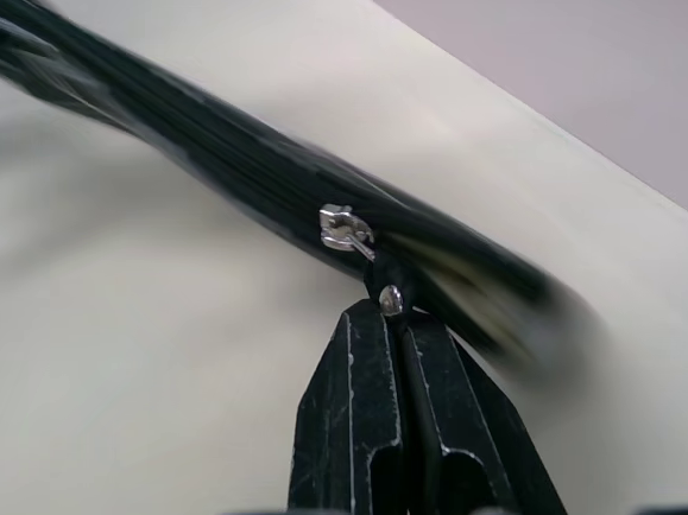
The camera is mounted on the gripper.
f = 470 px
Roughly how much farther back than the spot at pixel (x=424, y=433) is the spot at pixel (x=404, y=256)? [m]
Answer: 0.036m
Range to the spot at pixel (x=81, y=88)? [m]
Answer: 0.130m
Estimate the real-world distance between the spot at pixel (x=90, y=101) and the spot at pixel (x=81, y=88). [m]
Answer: 0.004m
